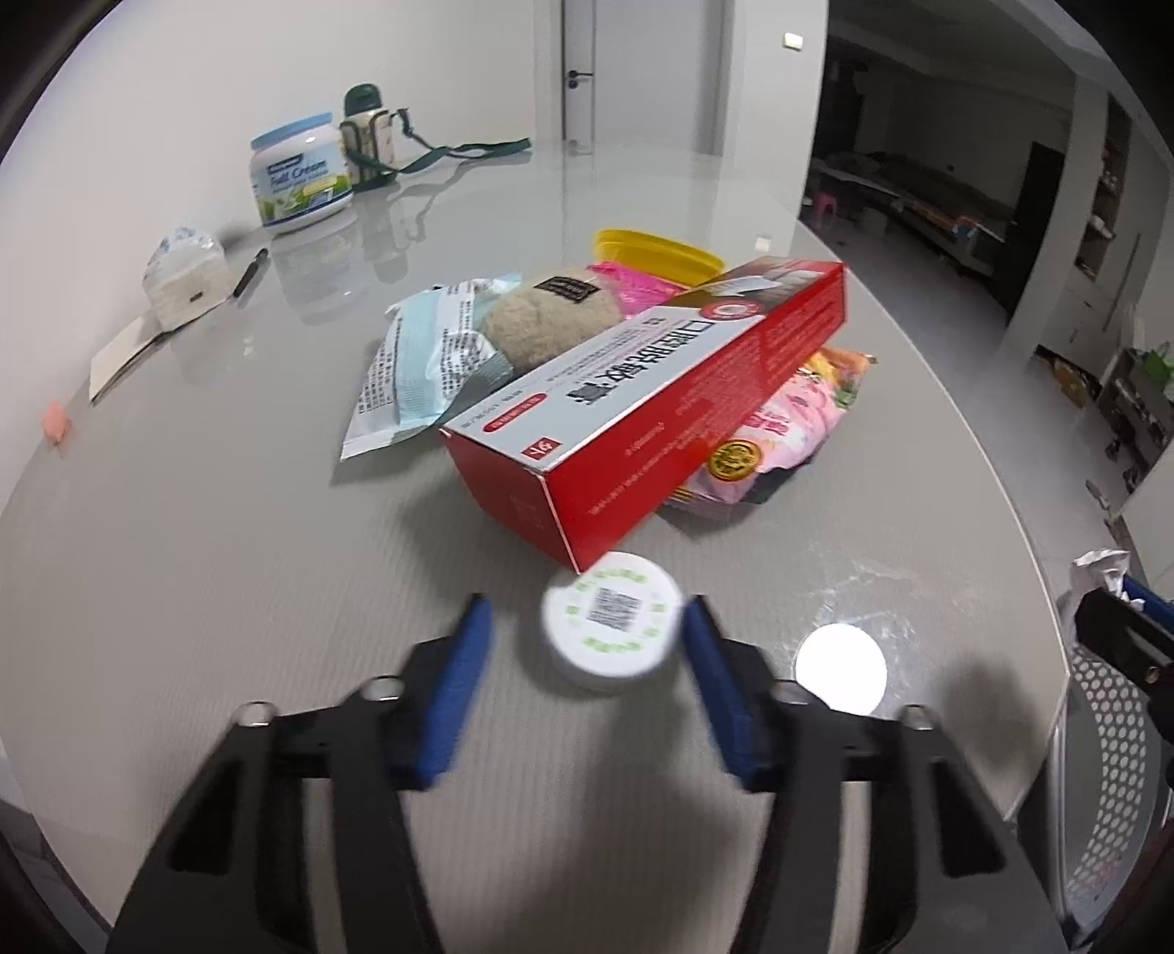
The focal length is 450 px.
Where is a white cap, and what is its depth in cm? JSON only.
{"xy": [611, 633], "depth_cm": 11.3}
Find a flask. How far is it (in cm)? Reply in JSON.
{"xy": [367, 136], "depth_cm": 48.9}
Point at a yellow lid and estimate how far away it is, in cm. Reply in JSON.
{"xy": [654, 246], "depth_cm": 19.5}
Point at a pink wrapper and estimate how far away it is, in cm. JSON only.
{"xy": [778, 434], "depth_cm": 14.9}
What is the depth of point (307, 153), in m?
0.365
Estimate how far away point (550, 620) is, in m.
0.117
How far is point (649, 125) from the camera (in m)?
1.746
